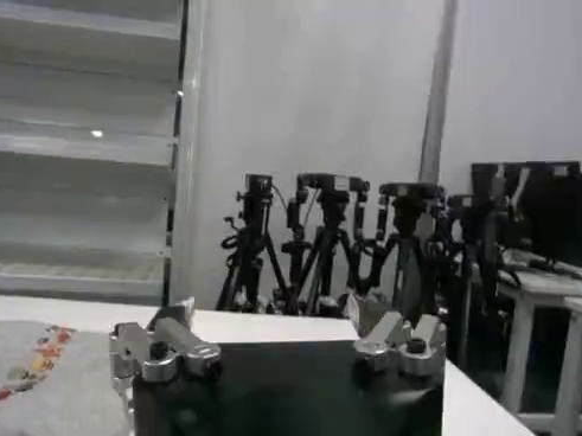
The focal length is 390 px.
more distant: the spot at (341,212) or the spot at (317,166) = spot at (317,166)
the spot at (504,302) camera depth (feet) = 4.5
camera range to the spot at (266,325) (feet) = 2.2
